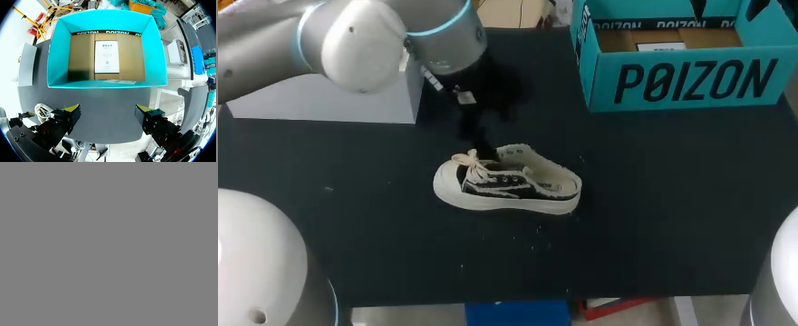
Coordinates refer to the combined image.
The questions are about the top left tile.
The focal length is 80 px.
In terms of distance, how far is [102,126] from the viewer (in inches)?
14.09

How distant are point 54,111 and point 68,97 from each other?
0.326 metres

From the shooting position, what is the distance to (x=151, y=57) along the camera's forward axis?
27.3 cm

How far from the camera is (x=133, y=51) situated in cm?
34.3

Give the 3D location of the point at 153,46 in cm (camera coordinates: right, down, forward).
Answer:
(18.5, -13.9, 24.4)

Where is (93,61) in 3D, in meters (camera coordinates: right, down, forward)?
(-0.068, -0.090, 0.346)

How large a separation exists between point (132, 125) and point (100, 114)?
0.201m

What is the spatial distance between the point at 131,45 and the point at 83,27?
25.4 centimetres

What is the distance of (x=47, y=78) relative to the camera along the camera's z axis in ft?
0.625

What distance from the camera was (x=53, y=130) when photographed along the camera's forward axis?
4.0cm

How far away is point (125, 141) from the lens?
366 mm

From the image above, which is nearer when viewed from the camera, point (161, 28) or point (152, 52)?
point (152, 52)

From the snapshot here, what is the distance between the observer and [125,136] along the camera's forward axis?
1.192 feet

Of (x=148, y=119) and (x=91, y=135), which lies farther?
(x=91, y=135)

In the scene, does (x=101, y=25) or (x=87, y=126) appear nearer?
(x=101, y=25)

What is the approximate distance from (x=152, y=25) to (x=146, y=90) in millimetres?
309

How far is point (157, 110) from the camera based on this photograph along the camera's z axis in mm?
78
